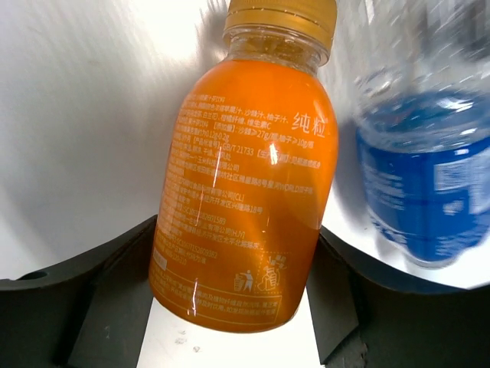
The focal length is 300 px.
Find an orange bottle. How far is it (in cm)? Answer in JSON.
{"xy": [253, 160], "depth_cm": 9.0}
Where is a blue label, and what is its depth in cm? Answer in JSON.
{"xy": [427, 198], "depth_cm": 13.1}
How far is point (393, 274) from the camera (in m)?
0.08
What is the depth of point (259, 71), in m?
0.09
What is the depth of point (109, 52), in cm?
12.8
